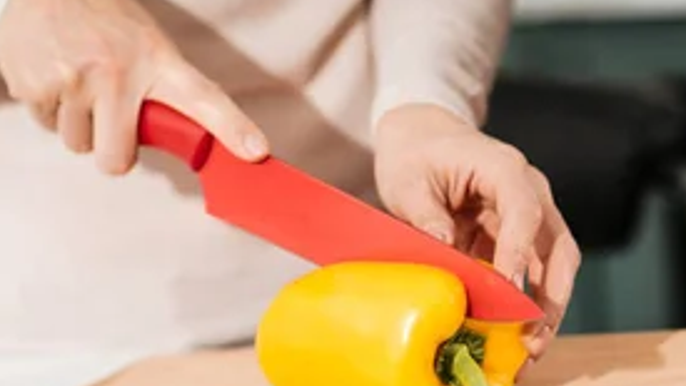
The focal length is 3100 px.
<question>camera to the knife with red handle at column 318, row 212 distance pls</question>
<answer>126.3 centimeters.</answer>
